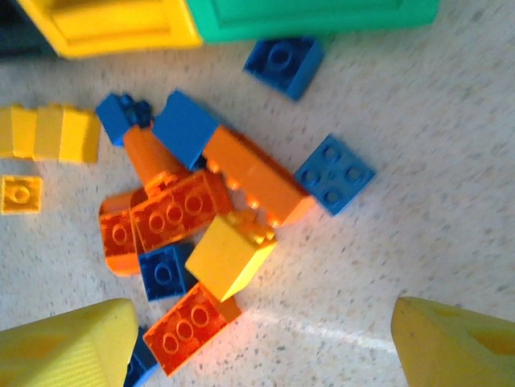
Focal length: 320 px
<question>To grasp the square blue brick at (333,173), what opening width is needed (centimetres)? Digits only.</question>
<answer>3.1</answer>
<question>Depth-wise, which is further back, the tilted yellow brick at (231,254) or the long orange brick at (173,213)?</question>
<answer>long orange brick</answer>
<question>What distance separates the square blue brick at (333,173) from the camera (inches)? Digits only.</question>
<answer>6.4</answer>
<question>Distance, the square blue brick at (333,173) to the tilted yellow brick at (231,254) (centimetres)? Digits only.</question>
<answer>7.0</answer>
